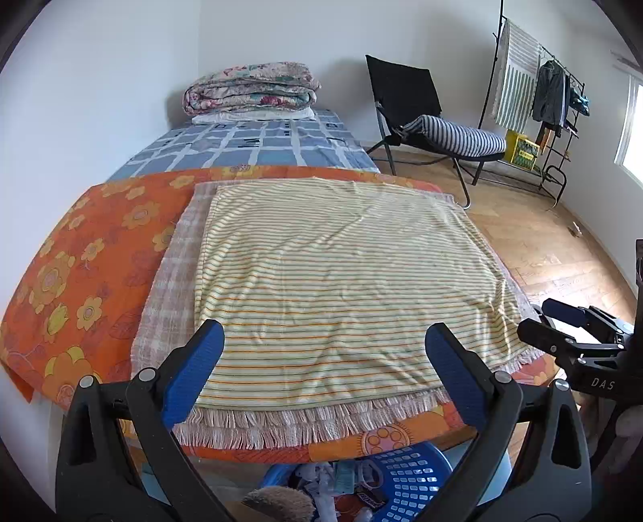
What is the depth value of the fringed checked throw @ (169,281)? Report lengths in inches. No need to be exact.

about 12 in

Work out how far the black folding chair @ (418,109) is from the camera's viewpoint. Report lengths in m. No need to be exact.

about 1.33 m

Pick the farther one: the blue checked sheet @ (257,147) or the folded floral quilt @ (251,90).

the folded floral quilt

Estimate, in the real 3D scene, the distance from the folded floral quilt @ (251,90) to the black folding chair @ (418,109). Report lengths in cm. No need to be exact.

about 103 cm

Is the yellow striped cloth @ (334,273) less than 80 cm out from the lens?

yes

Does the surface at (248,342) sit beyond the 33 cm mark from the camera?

no

